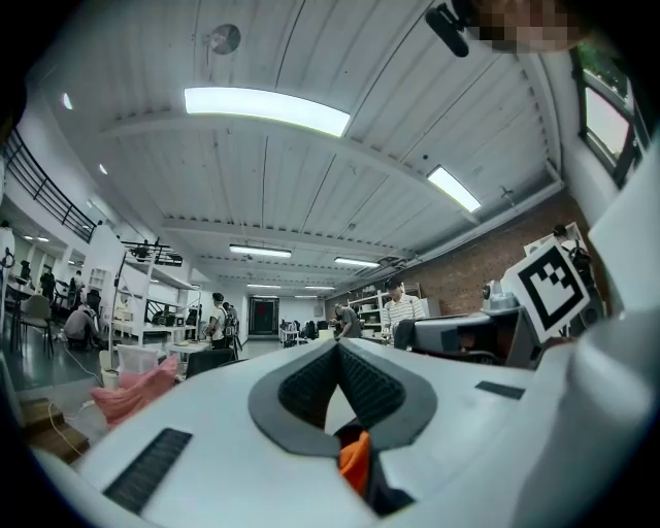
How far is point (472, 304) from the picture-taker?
2524mm

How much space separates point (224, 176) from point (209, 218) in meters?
1.087

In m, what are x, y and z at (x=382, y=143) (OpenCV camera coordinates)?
(0.531, -1.253, 1.376)

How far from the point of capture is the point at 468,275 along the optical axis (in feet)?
8.790

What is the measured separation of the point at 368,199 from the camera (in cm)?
221.0

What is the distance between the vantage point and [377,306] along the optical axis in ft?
14.659

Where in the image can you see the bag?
(356, 461)

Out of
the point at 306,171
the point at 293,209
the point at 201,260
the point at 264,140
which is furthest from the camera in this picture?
the point at 201,260

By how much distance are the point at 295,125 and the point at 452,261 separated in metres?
3.838

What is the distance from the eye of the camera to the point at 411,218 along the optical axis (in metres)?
2.619

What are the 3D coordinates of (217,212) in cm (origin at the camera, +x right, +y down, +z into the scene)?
(-191.2, -82.1, 219.7)

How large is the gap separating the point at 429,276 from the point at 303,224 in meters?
3.287

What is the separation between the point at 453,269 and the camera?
301.8 centimetres

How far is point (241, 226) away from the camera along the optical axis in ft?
8.437

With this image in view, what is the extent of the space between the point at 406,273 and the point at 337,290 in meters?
2.201

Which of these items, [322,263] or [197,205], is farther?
[322,263]

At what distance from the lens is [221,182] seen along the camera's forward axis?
5.449 feet

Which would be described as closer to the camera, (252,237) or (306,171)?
(306,171)
